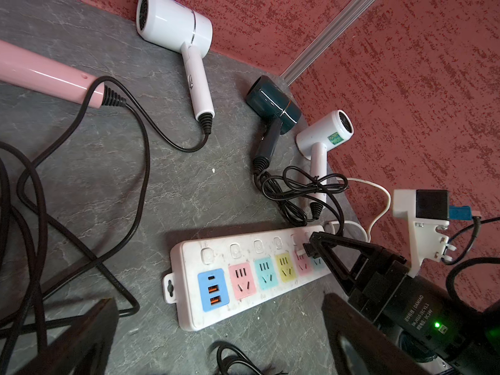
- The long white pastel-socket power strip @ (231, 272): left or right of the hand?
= right
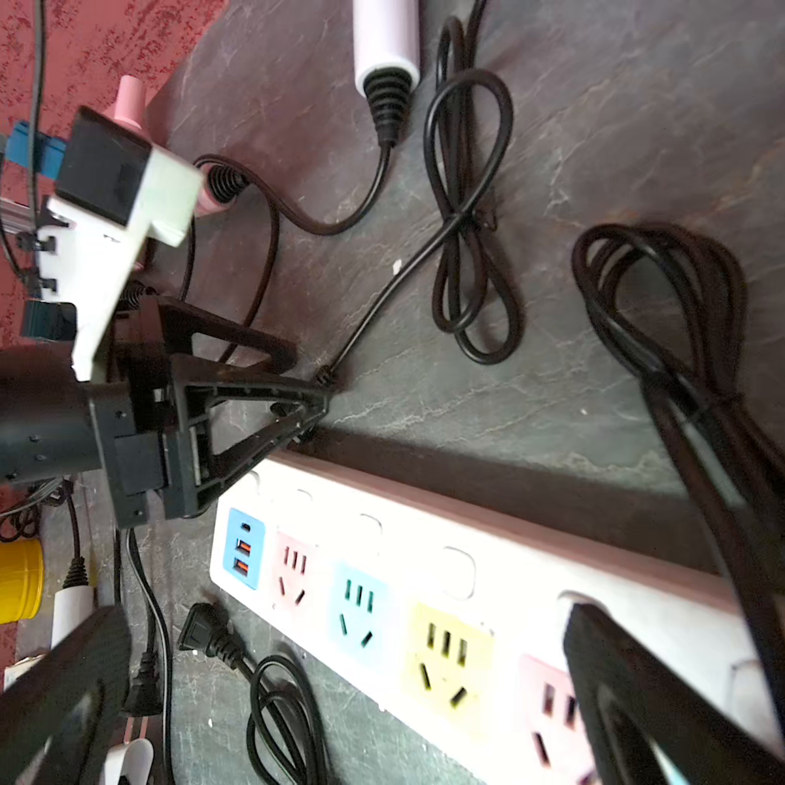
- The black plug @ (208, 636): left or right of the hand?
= left
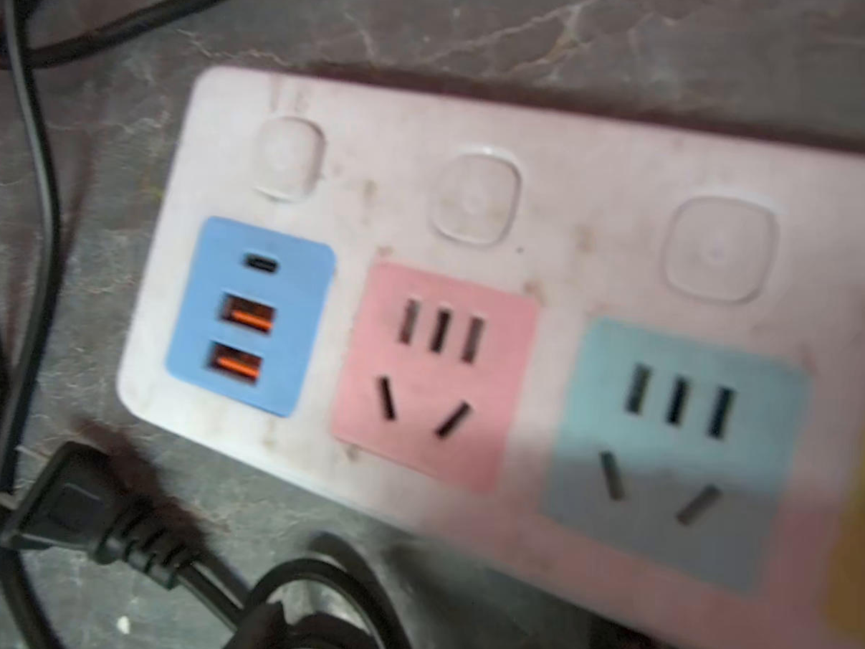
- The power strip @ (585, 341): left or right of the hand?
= right
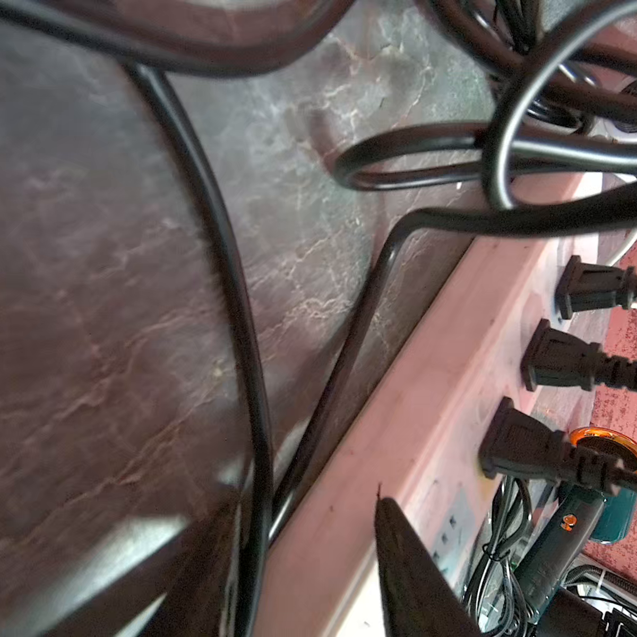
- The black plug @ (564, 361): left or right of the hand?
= right
